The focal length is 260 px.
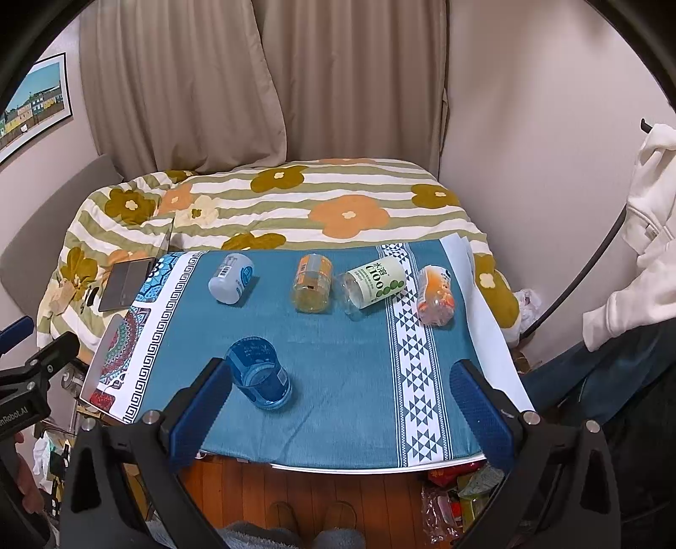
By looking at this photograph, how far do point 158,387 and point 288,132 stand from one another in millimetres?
1426

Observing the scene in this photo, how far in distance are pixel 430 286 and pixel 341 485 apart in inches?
33.76

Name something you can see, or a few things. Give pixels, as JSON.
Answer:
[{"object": "blue translucent cup", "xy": [259, 374]}]

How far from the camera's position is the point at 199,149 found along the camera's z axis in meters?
1.294

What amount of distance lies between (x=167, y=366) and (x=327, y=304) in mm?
290

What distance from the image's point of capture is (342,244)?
827 millimetres

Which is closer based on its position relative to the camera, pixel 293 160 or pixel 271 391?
pixel 271 391

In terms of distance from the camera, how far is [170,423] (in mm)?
63

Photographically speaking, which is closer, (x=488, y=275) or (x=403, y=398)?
(x=403, y=398)

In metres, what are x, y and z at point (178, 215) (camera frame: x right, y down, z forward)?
(-0.748, -0.337, 1.014)

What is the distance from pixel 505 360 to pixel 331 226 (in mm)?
726

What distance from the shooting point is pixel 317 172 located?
113.7 cm

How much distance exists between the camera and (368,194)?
102.5 centimetres

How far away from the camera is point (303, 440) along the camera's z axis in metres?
0.283

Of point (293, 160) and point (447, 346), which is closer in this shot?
point (447, 346)

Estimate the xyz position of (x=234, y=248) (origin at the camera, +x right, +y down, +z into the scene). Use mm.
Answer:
(-359, -136, 836)

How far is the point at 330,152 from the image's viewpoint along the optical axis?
1.397 meters

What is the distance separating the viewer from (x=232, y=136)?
1207mm
